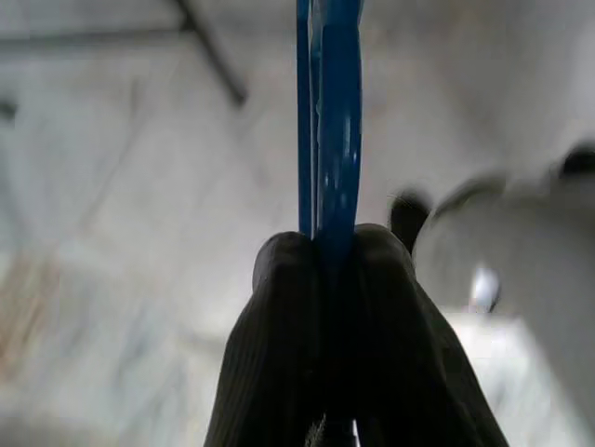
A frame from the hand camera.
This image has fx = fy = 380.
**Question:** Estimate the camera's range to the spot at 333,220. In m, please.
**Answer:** 0.076 m

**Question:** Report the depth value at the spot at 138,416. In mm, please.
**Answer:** 723 mm

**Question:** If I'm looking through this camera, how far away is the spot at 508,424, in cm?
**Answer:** 61.9 cm

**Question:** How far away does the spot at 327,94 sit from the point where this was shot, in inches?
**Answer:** 2.8 in

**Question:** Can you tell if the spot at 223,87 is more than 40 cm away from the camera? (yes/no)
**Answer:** Yes

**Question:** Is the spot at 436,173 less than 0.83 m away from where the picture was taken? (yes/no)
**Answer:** Yes

